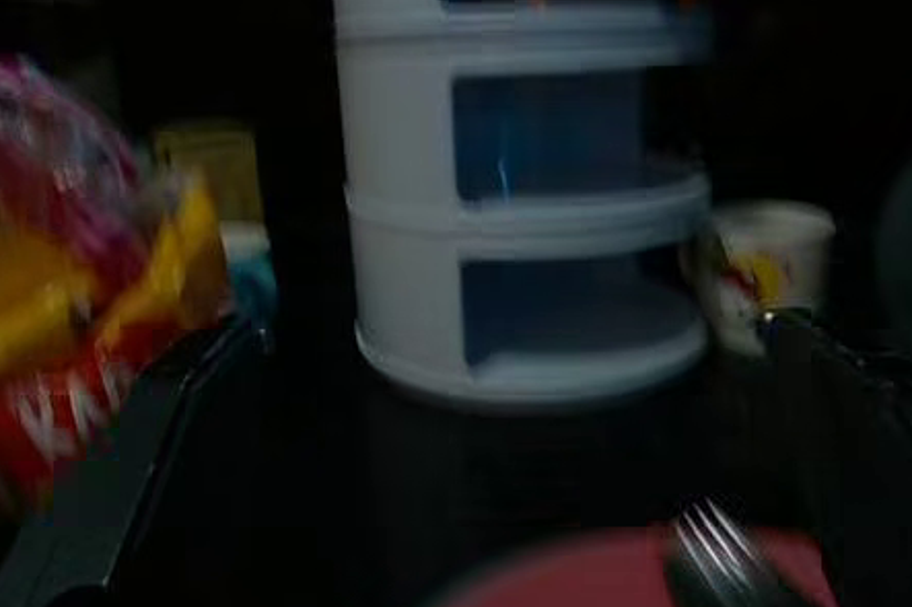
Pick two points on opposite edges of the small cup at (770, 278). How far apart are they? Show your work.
Physical size ~ 8.7 cm
Edge pixels: (688, 278), (824, 278)
Apparent size = 824 - 688 = 136 px
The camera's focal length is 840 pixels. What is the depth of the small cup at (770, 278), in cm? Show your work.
Distance = focal length * physical size / apparent size = 840 * 8.7 / 136 = 53.7 cm
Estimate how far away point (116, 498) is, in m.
0.07
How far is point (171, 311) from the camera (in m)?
0.39
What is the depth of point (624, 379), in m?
0.48
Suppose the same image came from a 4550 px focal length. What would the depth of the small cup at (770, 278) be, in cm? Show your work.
Distance = focal length * physical size / apparent size = 4550 * 8.7 / 136 = 291.1 cm
